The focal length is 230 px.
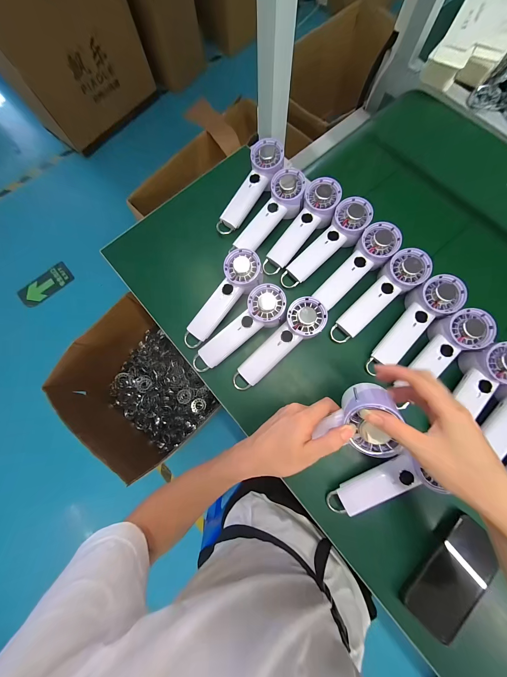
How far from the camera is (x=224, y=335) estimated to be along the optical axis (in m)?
0.398

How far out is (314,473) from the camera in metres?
0.416

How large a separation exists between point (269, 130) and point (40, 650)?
69.5cm

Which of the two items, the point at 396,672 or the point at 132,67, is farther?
the point at 132,67

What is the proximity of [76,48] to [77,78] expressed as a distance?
0.122 m

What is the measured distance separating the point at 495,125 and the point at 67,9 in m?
2.039

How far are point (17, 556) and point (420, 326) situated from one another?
2.170m

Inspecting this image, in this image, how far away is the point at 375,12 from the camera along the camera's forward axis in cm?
115.5

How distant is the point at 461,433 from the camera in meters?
0.211

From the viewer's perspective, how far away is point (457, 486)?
206 millimetres

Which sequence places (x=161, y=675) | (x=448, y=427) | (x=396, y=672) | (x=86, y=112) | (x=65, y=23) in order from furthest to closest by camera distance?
1. (x=86, y=112)
2. (x=65, y=23)
3. (x=396, y=672)
4. (x=448, y=427)
5. (x=161, y=675)

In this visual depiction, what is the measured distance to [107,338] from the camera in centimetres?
86.1

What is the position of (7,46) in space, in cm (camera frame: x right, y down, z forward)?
(-118.3, -140.2, 110.7)

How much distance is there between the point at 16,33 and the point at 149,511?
6.989 feet

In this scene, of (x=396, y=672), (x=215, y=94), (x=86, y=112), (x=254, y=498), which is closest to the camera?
(x=254, y=498)

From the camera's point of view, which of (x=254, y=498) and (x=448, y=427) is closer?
(x=448, y=427)

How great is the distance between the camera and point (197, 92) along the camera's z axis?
1.841m

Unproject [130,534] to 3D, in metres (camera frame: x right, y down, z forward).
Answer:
(-0.140, 0.223, 0.262)

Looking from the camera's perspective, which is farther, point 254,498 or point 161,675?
point 254,498

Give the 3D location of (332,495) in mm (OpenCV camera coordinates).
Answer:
(124, 244, 359)

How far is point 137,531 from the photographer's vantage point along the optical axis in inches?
10.58

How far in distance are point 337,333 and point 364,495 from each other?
9.94 inches

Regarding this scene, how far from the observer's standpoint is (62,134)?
4.938ft
